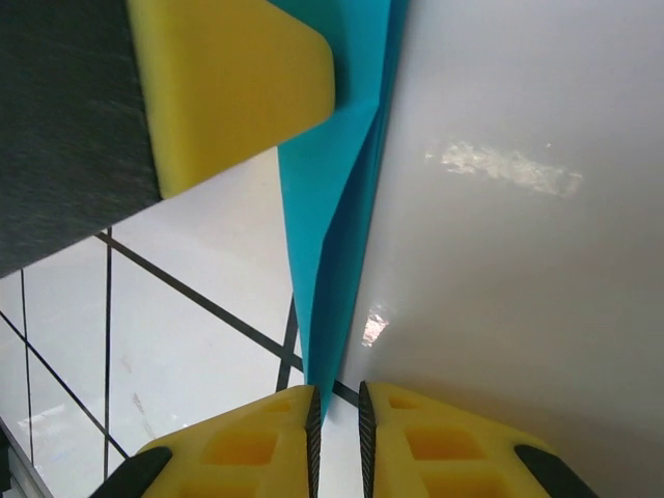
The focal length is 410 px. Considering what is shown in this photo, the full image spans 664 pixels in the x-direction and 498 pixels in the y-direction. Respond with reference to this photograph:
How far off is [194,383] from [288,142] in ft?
0.308

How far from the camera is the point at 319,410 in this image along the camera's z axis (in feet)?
0.290

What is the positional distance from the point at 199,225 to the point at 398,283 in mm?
70

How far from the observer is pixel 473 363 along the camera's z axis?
0.273ft

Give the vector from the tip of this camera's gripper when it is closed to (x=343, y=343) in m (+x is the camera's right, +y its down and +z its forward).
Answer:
(0.001, -0.012, 0.008)

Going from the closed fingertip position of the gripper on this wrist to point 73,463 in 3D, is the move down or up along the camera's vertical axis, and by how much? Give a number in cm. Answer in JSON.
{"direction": "down", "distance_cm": 8.7}

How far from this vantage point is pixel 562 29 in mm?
66

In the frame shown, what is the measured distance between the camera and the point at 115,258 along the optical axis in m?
0.165

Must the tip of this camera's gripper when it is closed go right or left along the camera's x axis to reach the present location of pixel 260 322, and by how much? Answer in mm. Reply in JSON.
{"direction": "left", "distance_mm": 23}

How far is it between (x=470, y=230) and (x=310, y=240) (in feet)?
0.126

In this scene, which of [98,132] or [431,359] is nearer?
[98,132]

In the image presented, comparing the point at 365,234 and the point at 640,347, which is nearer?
the point at 640,347

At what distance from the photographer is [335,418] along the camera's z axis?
0.108 meters

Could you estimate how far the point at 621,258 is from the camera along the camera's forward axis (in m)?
0.066

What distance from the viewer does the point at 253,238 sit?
11.5 cm

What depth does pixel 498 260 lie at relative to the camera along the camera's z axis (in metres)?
0.077

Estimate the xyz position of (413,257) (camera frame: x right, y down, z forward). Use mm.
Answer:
(17, 1, 88)

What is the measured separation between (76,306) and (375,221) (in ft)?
0.567

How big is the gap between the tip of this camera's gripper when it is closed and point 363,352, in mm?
13

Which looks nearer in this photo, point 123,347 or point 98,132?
point 98,132

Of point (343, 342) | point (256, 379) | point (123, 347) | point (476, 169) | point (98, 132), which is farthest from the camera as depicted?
point (123, 347)

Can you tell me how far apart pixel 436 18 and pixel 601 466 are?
8.7 centimetres

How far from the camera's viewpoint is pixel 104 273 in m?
0.173

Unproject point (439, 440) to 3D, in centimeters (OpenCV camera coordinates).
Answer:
(1.9, 3.3, 7.1)

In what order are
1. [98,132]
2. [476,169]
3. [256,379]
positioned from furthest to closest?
[256,379] → [476,169] → [98,132]

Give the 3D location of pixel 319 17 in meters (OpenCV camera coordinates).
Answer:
(-0.003, -0.050, 0.087)

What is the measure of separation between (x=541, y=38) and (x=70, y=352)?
0.783ft
